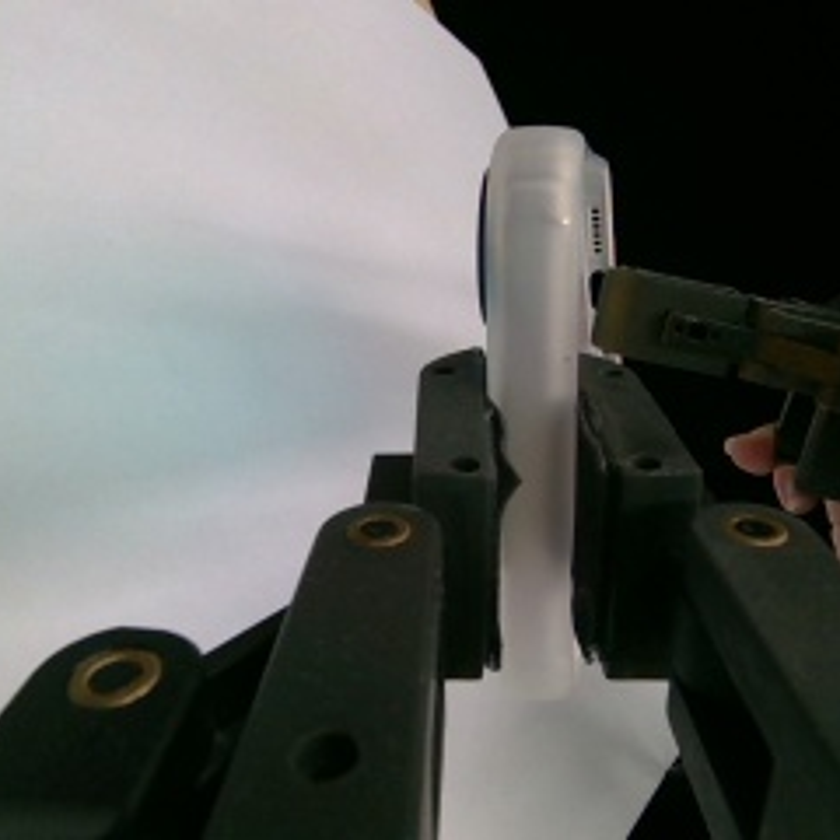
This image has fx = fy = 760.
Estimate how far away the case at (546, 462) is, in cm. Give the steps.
True span ≈ 7.7 cm
Endpoints: (546, 127), (546, 698)
Span in the image = 698 - 127 = 571 px
Depth = focal length · true span / span in the image = 760 · 7.7 / 571 = 10.2 cm
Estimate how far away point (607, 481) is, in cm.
8.4
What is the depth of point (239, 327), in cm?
25.6
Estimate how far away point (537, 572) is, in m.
0.103
